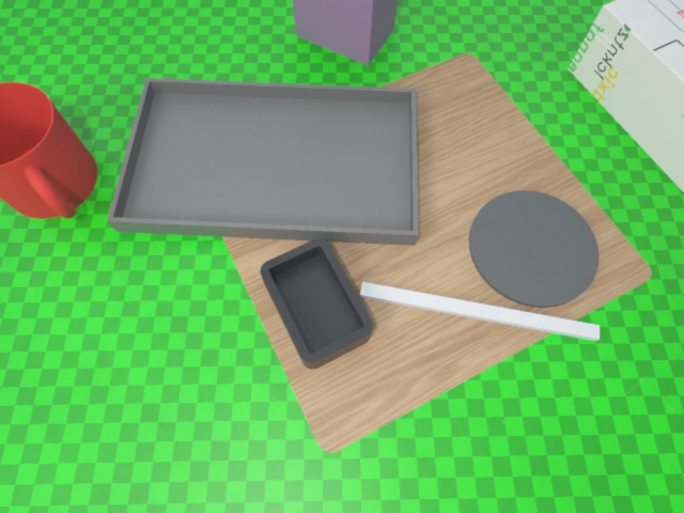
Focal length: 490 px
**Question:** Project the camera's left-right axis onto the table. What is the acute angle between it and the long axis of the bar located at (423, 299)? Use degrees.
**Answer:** 11°

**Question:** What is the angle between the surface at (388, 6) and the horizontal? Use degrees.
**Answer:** 90°

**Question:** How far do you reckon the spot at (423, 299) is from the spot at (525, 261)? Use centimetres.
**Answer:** 8cm

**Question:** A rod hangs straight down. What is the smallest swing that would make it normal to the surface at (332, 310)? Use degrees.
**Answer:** 0°

